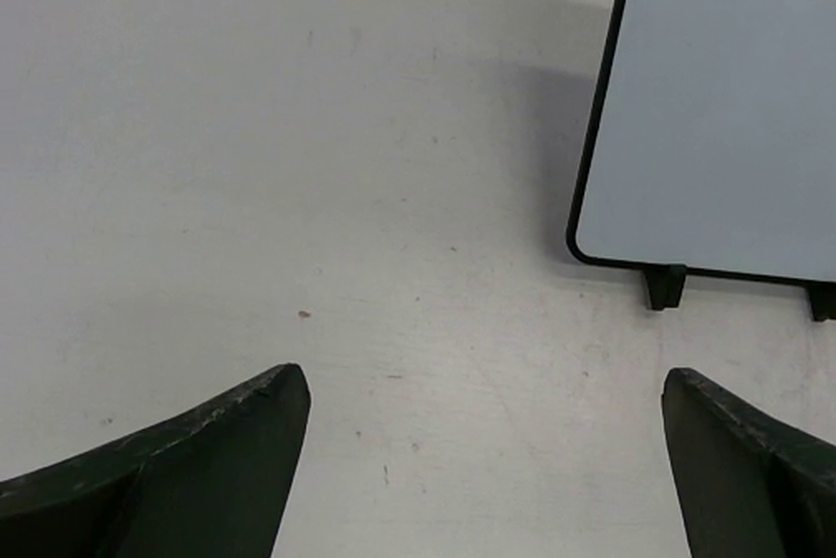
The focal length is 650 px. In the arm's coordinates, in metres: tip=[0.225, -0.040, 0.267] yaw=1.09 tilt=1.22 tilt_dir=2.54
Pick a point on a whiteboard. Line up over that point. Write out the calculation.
Whiteboard: at (795, 98)
Spot straight below the gripper: (363, 464)
Error right in the picture ≈ 0.252 m
Error up in the picture ≈ 0.233 m
Picture right, in the arm's axes = (cos(yaw), sin(yaw)) = (cos(1.09), sin(1.09)) = (0.462, 0.887)
Picture up, in the arm's axes = (-sin(yaw), cos(yaw)) = (-0.887, 0.462)
Move = error right · picture right + error up · picture up = 0.252 · (0.462, 0.887) + 0.233 · (-0.887, 0.462) = (-0.090, 0.331) m
Goal = tip + move = (0.225, -0.040) + (-0.090, 0.331) = (0.135, 0.291) m
Length of the move = √((-0.090)² + 0.331²) = 0.343 m
Lined up before the move (within 0.02 m)? 0.343 ≥ 0.02, so no
